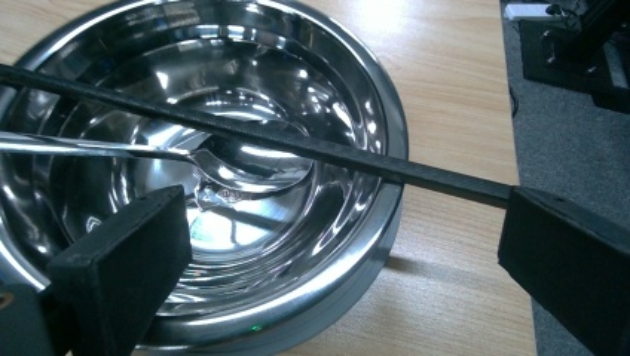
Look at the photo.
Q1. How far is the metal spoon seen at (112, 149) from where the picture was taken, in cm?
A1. 11.4cm

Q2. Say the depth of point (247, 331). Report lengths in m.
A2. 0.081m

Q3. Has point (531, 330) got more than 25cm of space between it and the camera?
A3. no

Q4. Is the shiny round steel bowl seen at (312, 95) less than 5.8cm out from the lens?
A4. no

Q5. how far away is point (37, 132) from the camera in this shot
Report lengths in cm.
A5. 10.8cm

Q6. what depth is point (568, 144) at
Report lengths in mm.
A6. 983mm

